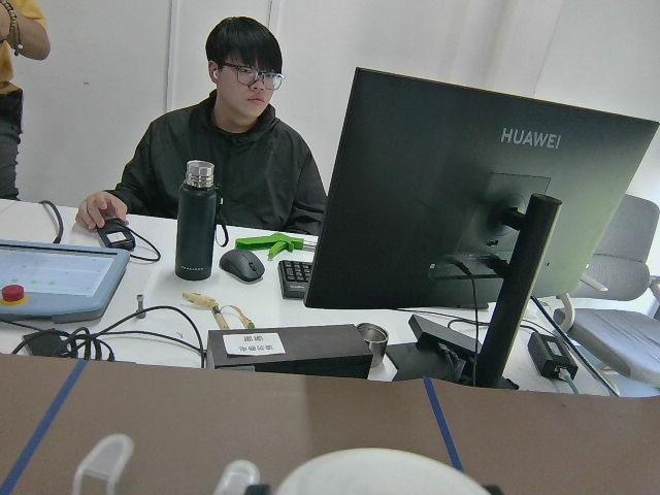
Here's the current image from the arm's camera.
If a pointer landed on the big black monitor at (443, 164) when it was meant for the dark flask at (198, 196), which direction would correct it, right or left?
left
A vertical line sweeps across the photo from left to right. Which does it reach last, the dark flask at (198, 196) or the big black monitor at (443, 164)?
the big black monitor
